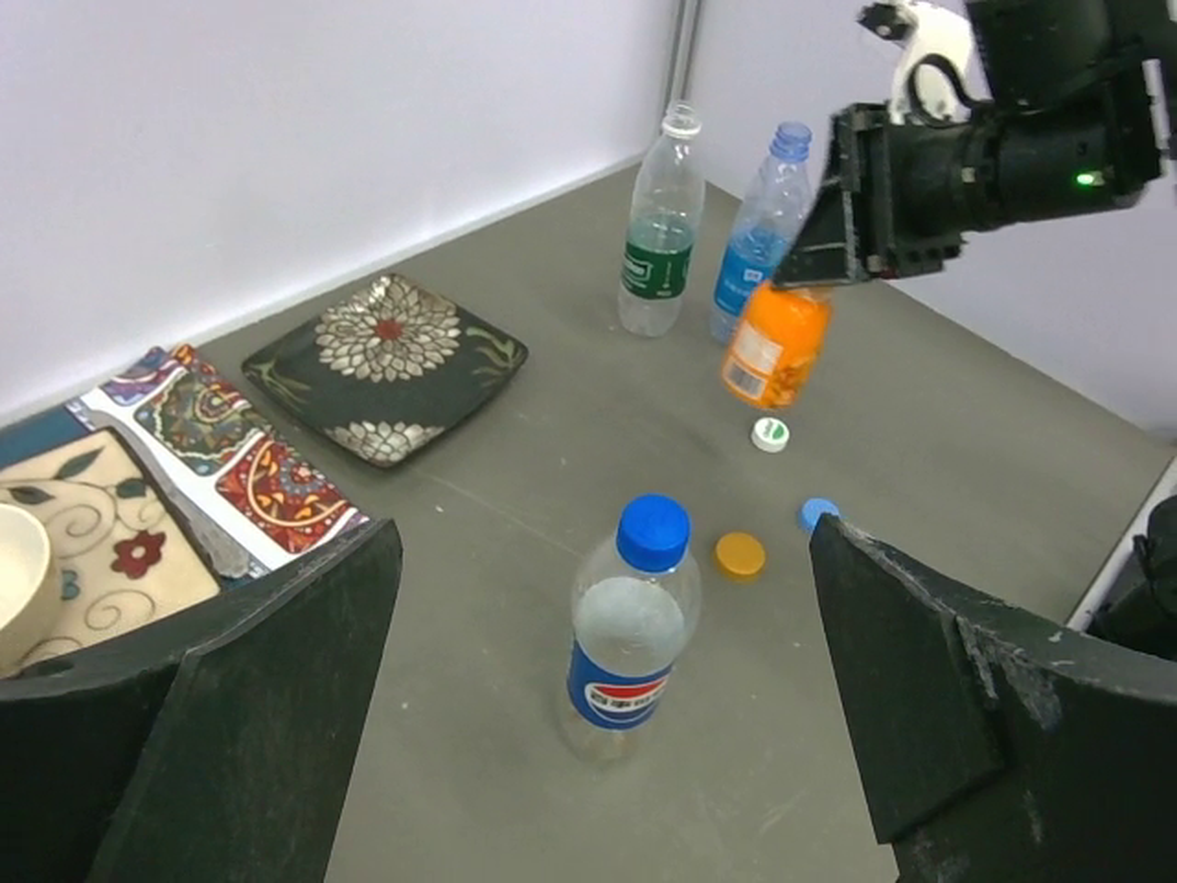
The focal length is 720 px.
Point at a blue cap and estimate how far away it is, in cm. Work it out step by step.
Position in the image: (655, 525)
Opposite edges: (646, 570), (661, 494)
Apparent size = √((661 − 646)² + (570 − 494)²) = 77 px
True size ≈ 3.3 cm
Distance = focal length × true size ÷ apparent size = 720 × 3.3 ÷ 77 = 30.9 cm
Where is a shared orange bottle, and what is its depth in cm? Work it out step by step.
Position in the image: (778, 339)
Opposite edges: (751, 403), (800, 290)
Apparent size = √((800 − 751)² + (403 − 290)²) = 123 px
True size ≈ 9.1 cm
Distance = focal length × true size ÷ apparent size = 720 × 9.1 ÷ 123 = 53.3 cm
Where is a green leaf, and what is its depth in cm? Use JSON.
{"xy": [76, 464], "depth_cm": 55.8}
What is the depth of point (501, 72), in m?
0.78
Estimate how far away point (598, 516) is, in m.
0.59
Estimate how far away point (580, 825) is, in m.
0.44
